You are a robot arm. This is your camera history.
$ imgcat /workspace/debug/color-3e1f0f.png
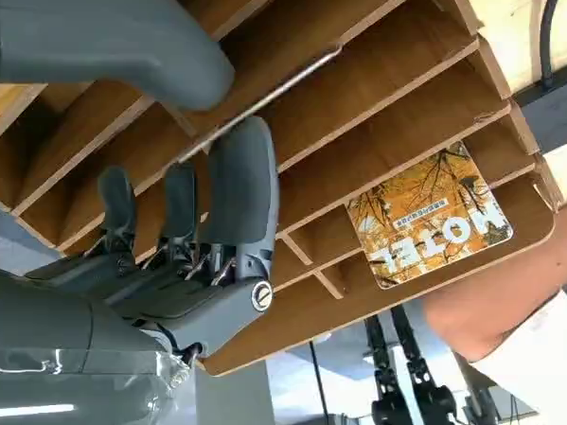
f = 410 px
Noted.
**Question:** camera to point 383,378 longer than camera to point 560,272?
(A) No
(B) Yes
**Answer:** (B)

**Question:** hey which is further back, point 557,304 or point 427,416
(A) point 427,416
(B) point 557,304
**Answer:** (A)

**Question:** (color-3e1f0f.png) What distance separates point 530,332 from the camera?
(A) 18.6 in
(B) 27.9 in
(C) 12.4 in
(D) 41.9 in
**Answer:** (A)

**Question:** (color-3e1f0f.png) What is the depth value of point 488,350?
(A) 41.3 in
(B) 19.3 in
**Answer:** (B)

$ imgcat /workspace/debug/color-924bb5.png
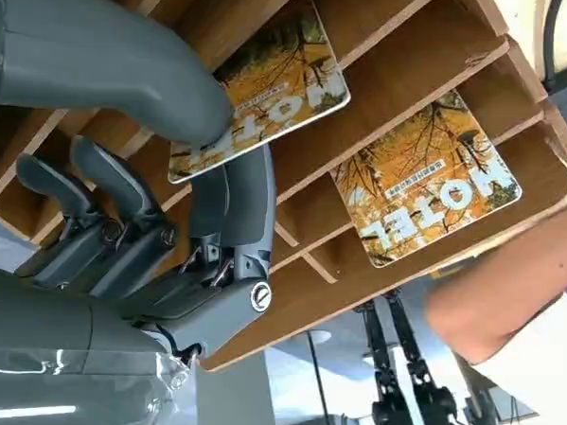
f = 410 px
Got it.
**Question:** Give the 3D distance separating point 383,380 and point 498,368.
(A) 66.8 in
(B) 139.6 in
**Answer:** (A)

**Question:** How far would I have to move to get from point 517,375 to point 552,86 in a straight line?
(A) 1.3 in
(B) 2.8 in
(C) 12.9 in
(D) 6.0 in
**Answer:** (C)

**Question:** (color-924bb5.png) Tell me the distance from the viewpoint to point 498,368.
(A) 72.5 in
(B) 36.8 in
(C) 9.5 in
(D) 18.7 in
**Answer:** (D)

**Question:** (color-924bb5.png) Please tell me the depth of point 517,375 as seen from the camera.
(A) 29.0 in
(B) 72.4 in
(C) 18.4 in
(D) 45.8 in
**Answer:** (C)

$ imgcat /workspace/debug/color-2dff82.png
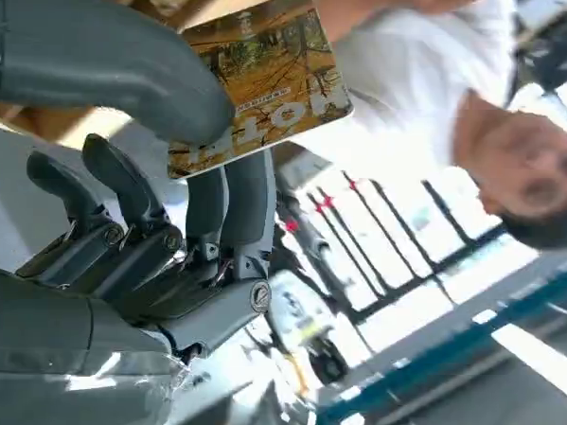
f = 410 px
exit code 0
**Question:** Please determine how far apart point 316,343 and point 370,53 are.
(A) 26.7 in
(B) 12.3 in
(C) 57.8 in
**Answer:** (C)

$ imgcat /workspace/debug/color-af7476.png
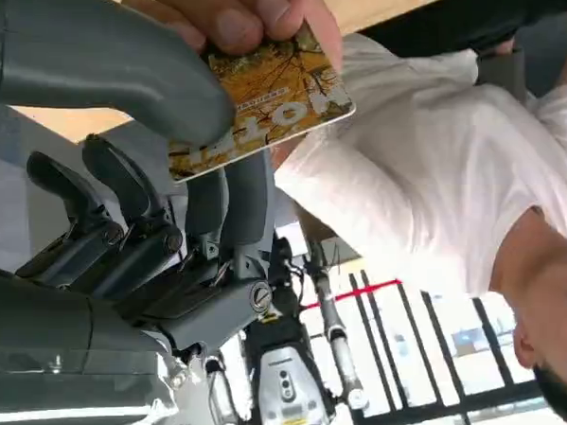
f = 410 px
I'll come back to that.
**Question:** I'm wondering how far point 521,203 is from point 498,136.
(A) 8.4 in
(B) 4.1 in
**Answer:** (B)

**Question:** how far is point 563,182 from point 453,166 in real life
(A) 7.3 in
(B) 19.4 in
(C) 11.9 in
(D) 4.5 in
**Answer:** (A)

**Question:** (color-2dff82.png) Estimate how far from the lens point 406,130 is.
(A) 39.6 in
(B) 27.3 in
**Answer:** (B)

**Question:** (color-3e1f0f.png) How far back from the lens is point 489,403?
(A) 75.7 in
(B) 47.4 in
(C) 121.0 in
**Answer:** (A)

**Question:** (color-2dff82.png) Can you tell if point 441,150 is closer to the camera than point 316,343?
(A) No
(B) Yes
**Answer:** (B)

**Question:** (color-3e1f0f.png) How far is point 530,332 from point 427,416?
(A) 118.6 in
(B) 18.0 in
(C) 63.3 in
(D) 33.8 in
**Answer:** (C)

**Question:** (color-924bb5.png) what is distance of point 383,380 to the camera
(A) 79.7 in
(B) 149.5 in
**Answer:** (A)

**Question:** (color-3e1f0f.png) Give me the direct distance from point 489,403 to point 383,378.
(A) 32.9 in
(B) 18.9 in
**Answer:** (B)

